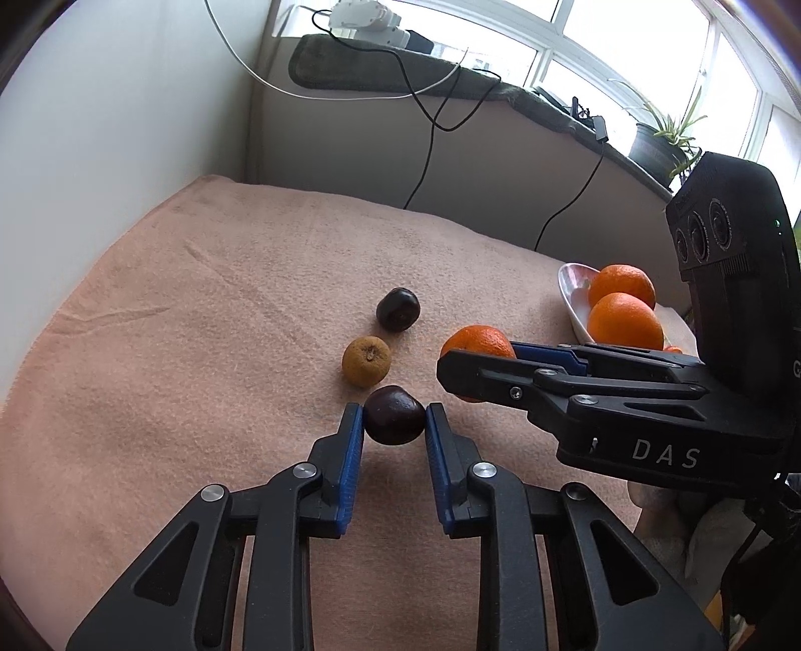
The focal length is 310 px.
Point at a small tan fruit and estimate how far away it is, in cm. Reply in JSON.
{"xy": [368, 358], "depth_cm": 15.0}
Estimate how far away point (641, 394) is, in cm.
6.7
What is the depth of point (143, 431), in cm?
10.3
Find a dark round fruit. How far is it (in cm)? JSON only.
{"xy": [393, 416], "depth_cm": 11.5}
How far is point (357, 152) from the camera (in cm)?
38.9
